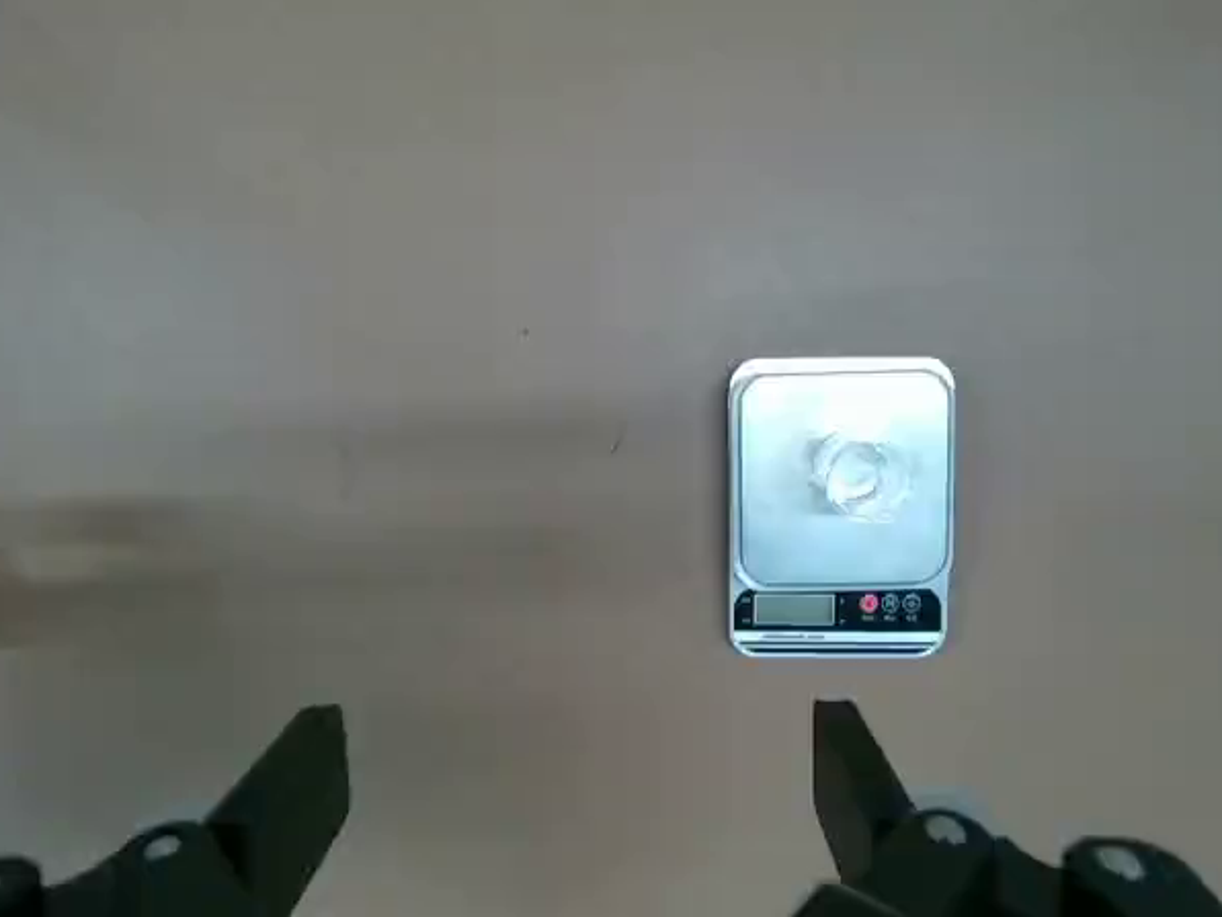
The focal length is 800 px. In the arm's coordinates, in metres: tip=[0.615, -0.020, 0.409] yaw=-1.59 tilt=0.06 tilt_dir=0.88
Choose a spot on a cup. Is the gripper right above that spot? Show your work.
Cup: pixel (862, 470)
Going straight down, the gripper lands at: (647, 462)
Error right in the picture: about 0.139 m
Error up in the picture: about -0.001 m
Picture right, in the arm's axes = (cos(yaw), sin(yaw)) = (cos(-1.59), sin(-1.59)) = (-0.019, -1.000)
Picture up, in the arm's axes = (-sin(yaw), cos(yaw)) = (1.000, -0.019)
Move = error right * picture right + error up * picture up = 0.139 * (-0.019, -1.000) + (-0.001) * (1.000, -0.019) = (-0.004, -0.139) m
Target = tip + move = (0.615, -0.020) + (-0.004, -0.139) = (0.611, -0.159) m
Length of the move = sqrt((-0.004)^2 + (-0.139)^2) = 0.139 m
Lined up (within 0.02 m)? 0.139 >= 0.02, so no
